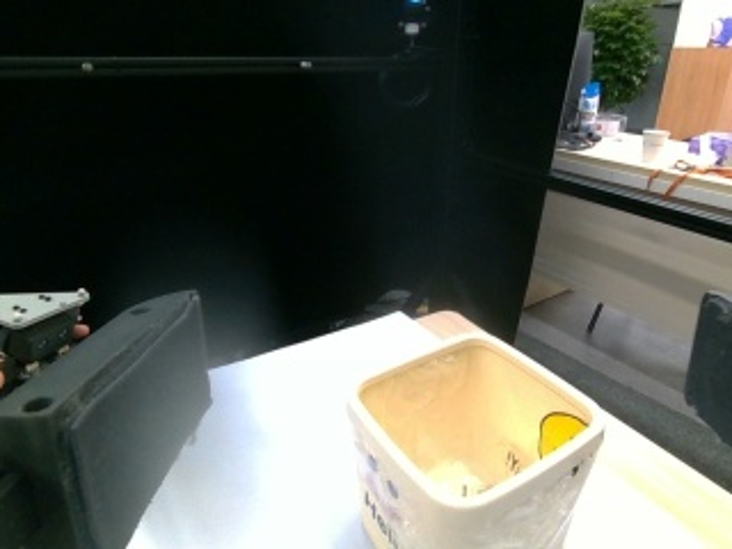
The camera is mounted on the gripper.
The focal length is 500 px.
How far does the camera sit from pixel (35, 234) in cm? Round it.
It's roughly 119 centimetres from the lens.
Check if pixel (433, 264) is closer to camera than the bin at (476, 449). (yes/no)
no
Okay, pixel (174, 81) versus pixel (341, 110): which one's closer to the camera?
Pixel (174, 81) is closest.
Next, the distance between pixel (35, 234) and the bin at (476, 449). Report lengths in cm. Round it.
Just about 115 centimetres.
